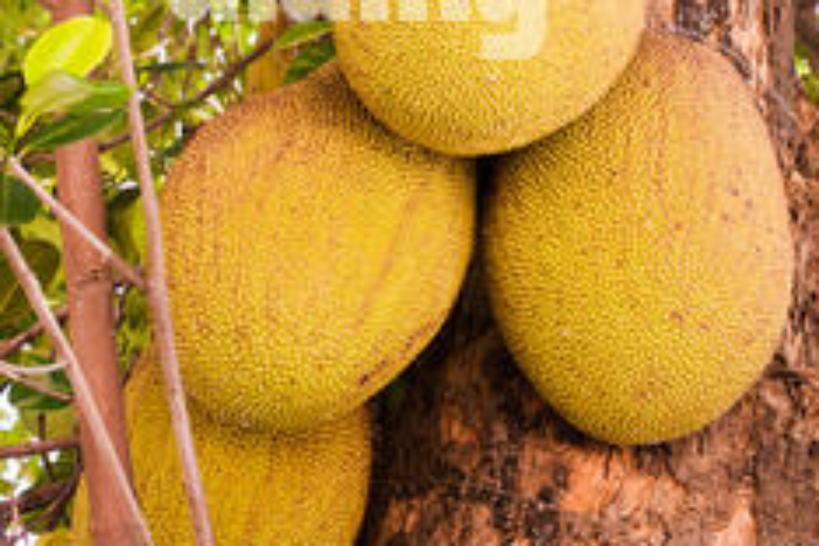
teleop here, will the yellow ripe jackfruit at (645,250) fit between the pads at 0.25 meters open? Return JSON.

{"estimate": false}

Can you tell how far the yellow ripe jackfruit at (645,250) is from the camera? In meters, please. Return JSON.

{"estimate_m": 2.36}

